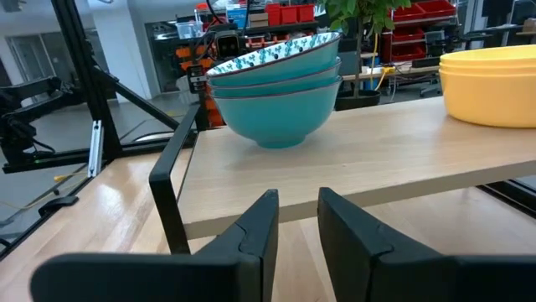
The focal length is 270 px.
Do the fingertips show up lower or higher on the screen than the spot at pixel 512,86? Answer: In the shot, the fingertips appear lower than the spot at pixel 512,86.
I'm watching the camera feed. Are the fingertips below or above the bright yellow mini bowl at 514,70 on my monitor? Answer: The fingertips appear below the bright yellow mini bowl at 514,70 in the picture.
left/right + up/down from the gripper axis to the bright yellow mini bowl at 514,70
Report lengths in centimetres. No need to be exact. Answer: Go 18 centimetres right and 4 centimetres up.
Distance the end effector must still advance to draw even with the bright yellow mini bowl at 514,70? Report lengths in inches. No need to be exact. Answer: 5 inches forward.
